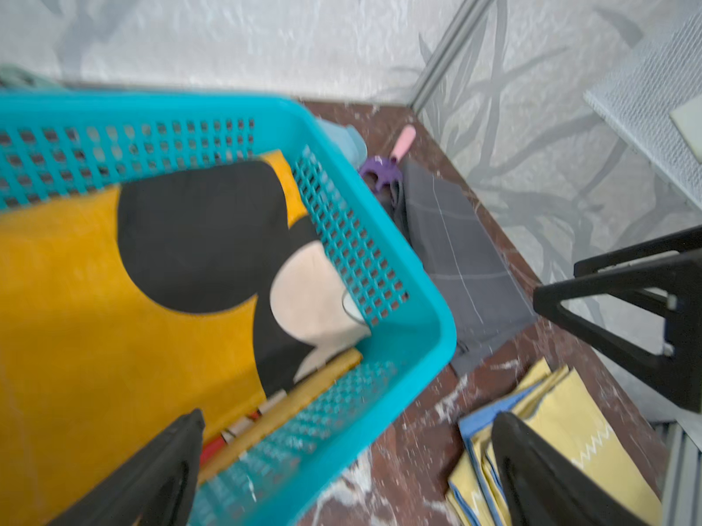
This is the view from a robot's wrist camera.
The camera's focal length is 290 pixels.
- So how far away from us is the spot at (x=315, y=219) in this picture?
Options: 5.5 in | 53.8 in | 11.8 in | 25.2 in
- 11.8 in
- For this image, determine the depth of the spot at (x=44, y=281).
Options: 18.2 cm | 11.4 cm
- 18.2 cm
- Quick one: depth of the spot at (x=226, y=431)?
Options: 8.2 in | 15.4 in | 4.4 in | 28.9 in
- 8.2 in
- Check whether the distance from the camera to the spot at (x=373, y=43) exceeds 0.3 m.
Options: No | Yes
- Yes
